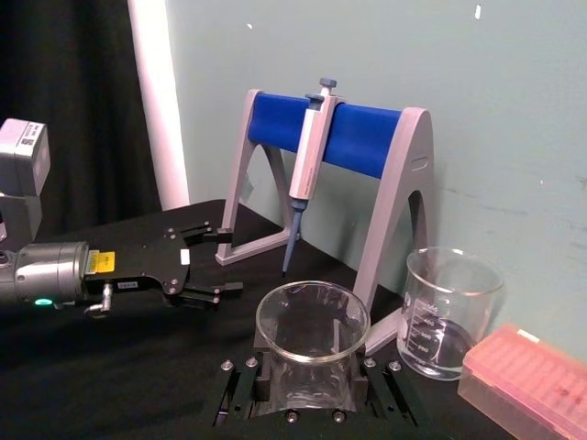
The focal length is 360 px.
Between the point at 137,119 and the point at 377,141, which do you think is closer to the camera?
the point at 377,141

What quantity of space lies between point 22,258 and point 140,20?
2.614 ft

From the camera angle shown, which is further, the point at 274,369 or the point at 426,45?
the point at 426,45

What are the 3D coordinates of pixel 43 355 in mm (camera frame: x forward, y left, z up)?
(409, 283, -154)

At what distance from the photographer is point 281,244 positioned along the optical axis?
0.661m

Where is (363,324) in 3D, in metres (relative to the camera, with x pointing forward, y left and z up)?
(0.148, -0.030, -0.043)

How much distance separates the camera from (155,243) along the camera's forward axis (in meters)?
0.377

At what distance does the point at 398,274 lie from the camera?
51.8 centimetres

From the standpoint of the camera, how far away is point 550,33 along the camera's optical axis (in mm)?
309

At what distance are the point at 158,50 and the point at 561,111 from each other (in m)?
0.923

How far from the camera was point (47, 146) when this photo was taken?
0.897ft

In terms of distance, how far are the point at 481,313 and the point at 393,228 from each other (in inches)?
4.71

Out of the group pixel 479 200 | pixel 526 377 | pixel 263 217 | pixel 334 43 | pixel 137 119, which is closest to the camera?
pixel 526 377

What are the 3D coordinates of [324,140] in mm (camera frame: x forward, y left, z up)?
(408, -37, 90)

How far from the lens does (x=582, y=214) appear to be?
32.4 cm

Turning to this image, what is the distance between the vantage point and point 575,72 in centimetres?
30.3

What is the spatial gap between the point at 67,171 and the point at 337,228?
73.2cm

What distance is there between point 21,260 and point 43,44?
0.725 m

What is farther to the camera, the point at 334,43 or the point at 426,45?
the point at 334,43

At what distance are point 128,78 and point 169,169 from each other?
0.266 m

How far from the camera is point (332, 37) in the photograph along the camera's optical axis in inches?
19.88

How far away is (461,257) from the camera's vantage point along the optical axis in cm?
40.2

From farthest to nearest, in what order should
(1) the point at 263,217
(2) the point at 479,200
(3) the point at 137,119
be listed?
(3) the point at 137,119, (1) the point at 263,217, (2) the point at 479,200
